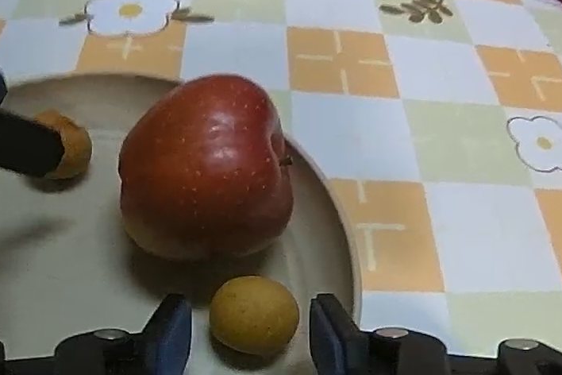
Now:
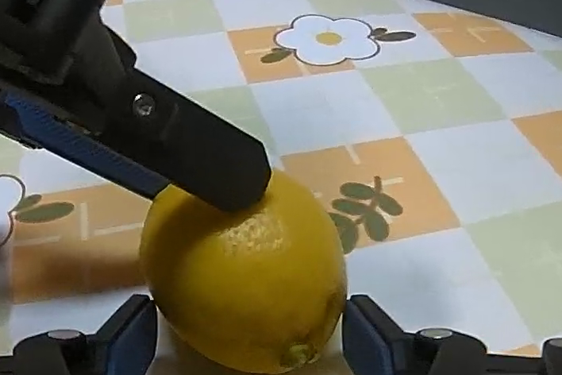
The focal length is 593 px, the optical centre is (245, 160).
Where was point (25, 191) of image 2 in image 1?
out of view
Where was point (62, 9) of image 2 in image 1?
moved
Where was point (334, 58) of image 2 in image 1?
out of view
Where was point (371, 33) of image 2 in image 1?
out of view
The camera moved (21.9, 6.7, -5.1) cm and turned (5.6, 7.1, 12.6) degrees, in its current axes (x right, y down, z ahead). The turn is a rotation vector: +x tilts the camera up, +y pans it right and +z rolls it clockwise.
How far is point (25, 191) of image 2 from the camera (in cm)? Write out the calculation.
In image 1: out of view, so can't triangulate
Estimated depth ≈ 23.5 cm
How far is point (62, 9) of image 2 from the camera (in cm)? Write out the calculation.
In image 1: it moved, so can't triangulate
Estimated depth ≈ 8.5 cm
